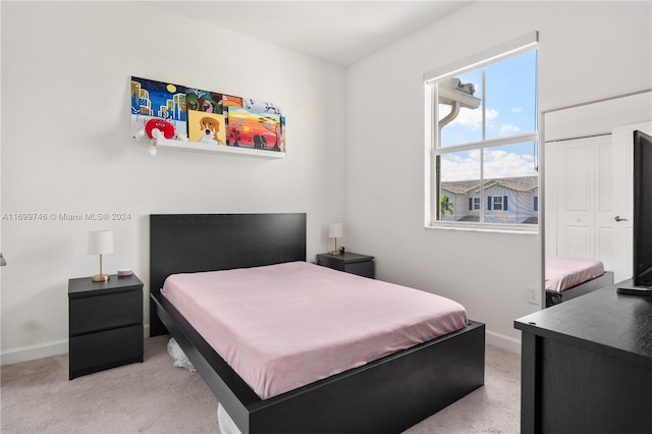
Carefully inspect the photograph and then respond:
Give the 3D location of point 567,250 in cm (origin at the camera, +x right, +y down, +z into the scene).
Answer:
(158, 22, 234)

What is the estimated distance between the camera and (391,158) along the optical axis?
12.4ft

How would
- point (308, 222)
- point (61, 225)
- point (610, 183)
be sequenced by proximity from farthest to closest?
point (308, 222), point (61, 225), point (610, 183)

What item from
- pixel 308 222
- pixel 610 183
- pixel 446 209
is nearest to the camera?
pixel 610 183

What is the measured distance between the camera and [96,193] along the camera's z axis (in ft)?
9.41

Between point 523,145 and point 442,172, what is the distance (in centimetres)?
79

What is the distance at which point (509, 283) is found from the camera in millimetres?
2789

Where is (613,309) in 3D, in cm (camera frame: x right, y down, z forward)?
(99, 32, 123)

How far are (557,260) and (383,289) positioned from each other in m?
1.19

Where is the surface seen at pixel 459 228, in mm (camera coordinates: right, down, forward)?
(1192, 104, 3188)

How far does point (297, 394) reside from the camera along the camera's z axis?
4.62 ft

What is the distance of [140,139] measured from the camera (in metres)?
2.95

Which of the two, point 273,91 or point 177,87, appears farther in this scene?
point 273,91

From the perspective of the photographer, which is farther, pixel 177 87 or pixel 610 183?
pixel 177 87

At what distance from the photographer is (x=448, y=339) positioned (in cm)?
195

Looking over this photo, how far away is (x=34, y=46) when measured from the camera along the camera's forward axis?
8.64 feet

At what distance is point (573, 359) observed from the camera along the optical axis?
1.05 meters

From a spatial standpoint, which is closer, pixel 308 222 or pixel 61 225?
pixel 61 225

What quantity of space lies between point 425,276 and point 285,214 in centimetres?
156

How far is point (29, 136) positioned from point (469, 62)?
349 centimetres

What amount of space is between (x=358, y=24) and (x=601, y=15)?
1.91 m

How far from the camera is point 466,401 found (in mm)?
2035

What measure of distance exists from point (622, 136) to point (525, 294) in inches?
49.6
